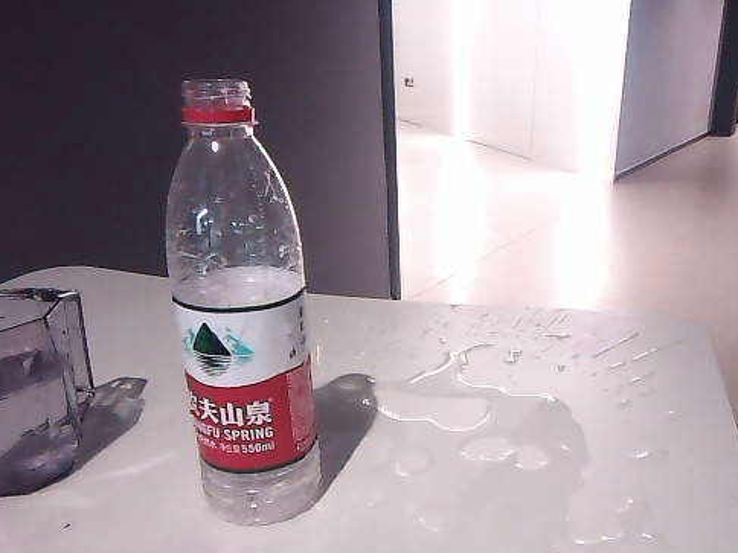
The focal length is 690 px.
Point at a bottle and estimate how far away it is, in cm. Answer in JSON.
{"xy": [231, 223], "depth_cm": 31.8}
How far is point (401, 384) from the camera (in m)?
0.540
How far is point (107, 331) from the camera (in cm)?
63.1
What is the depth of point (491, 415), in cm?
49.8
